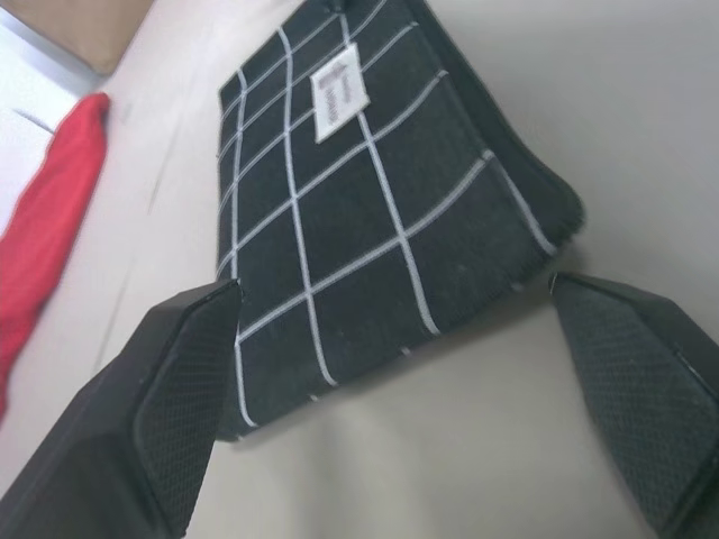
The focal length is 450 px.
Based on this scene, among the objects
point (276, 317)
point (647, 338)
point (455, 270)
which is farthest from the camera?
point (276, 317)

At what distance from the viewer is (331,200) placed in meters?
0.150

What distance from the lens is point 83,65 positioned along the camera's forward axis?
2.427 feet

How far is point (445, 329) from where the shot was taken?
0.339 feet

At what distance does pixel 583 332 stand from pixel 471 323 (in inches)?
1.23

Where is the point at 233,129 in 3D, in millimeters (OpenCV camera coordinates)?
(-65, -72, 230)

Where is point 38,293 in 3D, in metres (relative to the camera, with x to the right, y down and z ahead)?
(-0.288, 0.022, 0.400)

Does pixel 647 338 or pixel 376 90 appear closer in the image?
pixel 647 338

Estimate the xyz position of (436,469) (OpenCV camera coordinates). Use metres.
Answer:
(0.018, 0.047, 0.105)

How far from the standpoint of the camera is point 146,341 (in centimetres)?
6.7

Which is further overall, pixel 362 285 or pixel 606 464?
pixel 362 285

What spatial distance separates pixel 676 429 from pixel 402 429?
65mm

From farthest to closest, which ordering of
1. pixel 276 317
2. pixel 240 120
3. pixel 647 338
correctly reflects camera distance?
pixel 240 120, pixel 276 317, pixel 647 338

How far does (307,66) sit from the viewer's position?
8.09 inches

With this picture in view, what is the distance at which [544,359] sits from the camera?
3.86 inches

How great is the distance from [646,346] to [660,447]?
0.015m

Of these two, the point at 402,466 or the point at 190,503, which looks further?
the point at 402,466

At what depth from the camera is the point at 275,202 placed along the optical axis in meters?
0.173

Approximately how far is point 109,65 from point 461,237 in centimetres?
85.8

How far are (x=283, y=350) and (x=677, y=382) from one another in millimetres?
101

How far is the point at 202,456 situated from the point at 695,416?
7.4 centimetres

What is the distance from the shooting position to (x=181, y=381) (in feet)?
0.218

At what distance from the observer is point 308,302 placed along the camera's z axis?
5.44 inches
